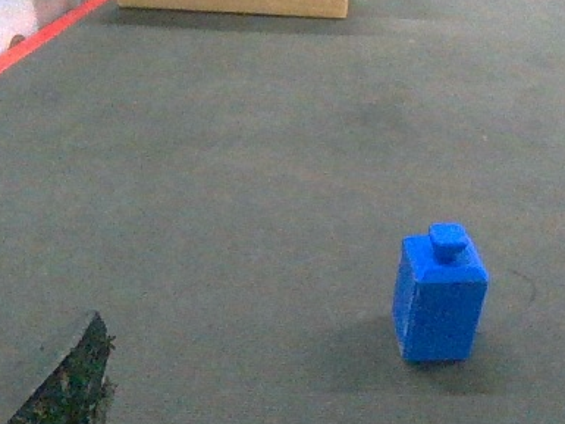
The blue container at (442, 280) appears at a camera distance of 14 in.
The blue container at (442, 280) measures 2 in across.
